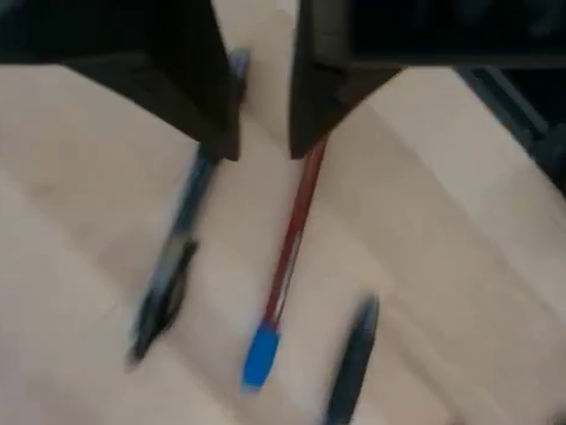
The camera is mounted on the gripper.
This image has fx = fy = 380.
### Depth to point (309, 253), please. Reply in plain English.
Depth: 6.4 inches.

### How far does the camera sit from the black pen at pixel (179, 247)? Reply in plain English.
Its depth is about 6.3 inches.

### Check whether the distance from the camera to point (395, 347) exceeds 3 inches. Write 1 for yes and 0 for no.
1

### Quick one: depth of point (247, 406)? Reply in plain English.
Looks like 6.1 inches.

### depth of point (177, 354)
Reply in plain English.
Roughly 6.1 inches.

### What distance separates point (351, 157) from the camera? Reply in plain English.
I'd estimate 6.6 inches.

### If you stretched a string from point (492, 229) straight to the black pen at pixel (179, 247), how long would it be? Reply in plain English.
Around 5.4 inches.

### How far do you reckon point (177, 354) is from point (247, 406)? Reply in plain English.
1.4 inches or so.

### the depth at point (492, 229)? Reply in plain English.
Looks like 6.6 inches.

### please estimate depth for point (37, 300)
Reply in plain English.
I'd estimate 6.1 inches.

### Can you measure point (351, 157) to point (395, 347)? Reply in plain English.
Somewhere around 3.3 inches.

